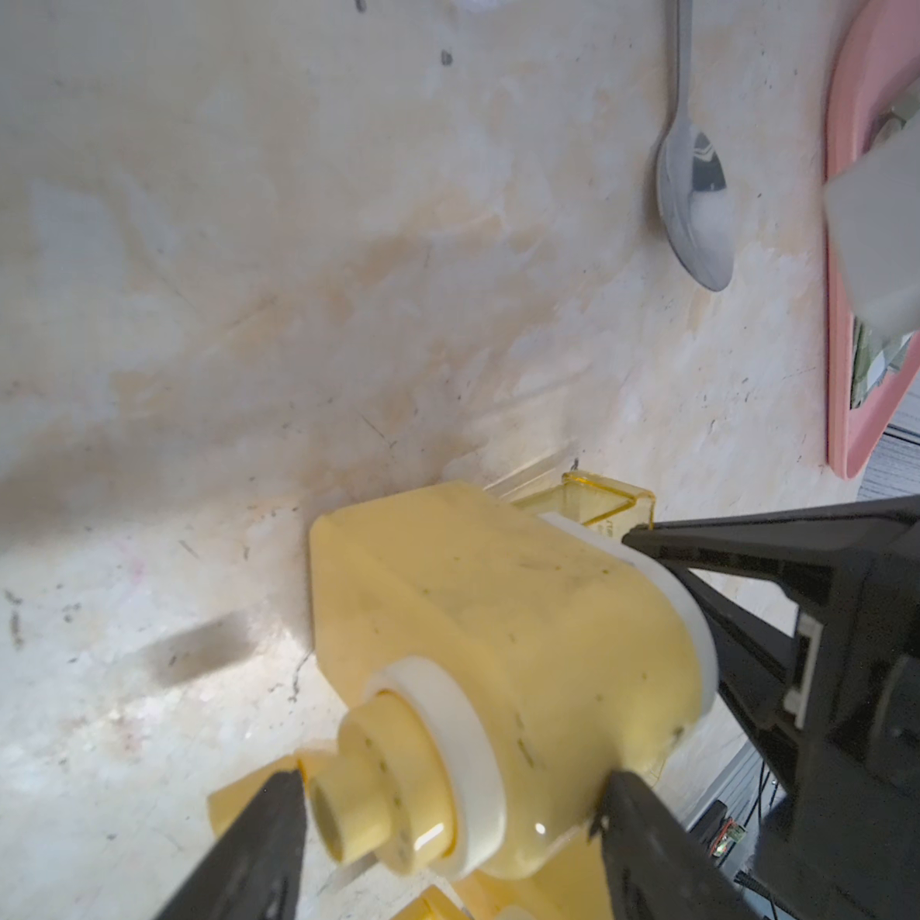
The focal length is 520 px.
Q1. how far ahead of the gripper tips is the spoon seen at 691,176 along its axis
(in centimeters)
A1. 13.9

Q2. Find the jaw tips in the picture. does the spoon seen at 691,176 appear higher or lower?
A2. higher

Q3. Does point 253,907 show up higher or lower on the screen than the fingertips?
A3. lower

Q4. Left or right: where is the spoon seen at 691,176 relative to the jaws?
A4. right

